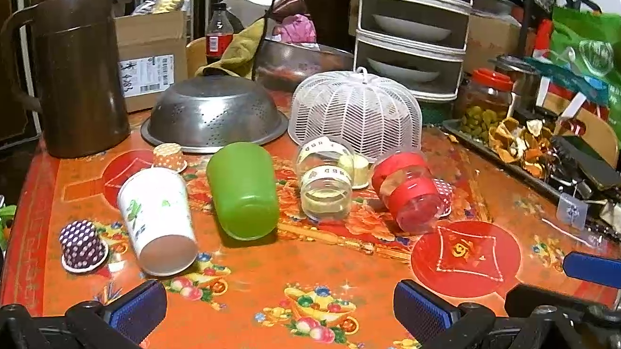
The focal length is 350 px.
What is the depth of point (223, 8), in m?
0.691
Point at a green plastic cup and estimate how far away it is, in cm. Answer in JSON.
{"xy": [242, 191], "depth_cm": 32.6}
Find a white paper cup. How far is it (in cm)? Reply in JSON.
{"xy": [156, 219], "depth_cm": 28.1}
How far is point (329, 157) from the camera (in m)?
0.380
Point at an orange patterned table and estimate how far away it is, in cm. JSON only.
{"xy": [279, 283], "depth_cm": 30.9}
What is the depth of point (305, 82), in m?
0.562
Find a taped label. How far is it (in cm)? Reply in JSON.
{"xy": [323, 174], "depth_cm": 36.2}
